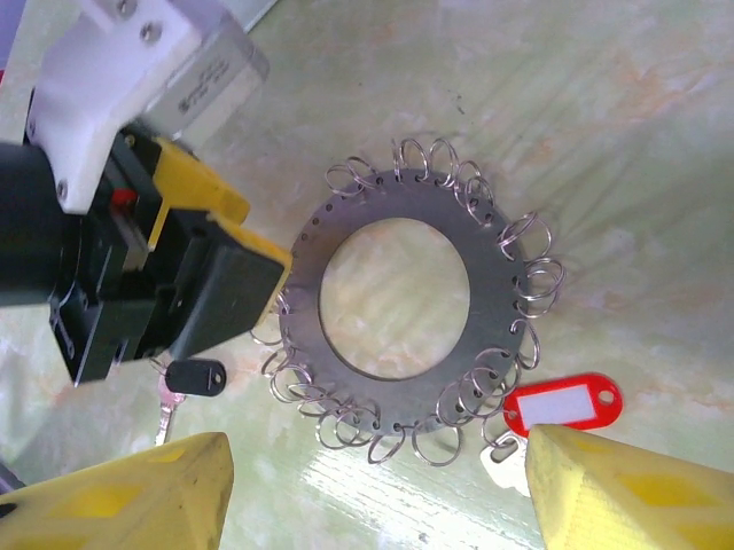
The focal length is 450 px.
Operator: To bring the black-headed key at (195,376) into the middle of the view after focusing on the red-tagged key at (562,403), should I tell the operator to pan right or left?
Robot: Left
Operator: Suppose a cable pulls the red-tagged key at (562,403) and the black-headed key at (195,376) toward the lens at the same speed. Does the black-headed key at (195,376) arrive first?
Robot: No
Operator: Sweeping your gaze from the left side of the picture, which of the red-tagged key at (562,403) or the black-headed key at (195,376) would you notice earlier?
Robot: The black-headed key
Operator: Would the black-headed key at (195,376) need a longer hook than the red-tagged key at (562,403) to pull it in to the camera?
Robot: Yes
